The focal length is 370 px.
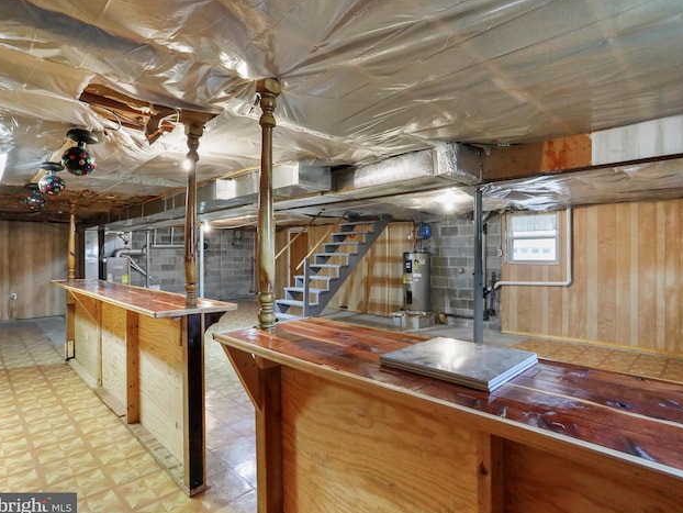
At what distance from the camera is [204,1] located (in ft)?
3.39

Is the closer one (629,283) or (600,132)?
(600,132)

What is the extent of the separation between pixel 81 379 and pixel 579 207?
605cm

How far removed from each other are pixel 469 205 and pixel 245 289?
21.3ft

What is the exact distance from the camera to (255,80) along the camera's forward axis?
151 cm

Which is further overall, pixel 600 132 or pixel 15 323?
pixel 15 323

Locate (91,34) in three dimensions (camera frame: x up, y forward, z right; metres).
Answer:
(0.72, 1.18, -0.81)

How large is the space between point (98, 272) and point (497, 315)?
6.97m

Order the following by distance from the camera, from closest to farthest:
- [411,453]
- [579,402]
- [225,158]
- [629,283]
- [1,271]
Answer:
[579,402] < [411,453] < [225,158] < [629,283] < [1,271]

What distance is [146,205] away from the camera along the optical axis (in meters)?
5.05

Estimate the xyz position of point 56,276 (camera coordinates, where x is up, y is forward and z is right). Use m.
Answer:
(-0.39, 7.32, -5.68)

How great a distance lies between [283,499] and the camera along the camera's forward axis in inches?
62.9

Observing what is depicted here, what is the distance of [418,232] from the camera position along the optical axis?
6.16 m

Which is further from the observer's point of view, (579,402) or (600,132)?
(600,132)

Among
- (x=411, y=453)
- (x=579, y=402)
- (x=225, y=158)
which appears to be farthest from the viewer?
(x=225, y=158)

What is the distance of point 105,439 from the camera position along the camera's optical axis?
244 centimetres

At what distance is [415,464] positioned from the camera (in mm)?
1121

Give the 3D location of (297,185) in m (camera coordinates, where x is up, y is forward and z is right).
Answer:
(0.57, 2.92, -0.35)

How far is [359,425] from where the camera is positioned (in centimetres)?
127

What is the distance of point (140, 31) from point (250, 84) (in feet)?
1.53

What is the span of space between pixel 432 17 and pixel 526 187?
9.55ft

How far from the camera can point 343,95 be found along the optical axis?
5.43ft

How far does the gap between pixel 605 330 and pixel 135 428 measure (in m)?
5.22
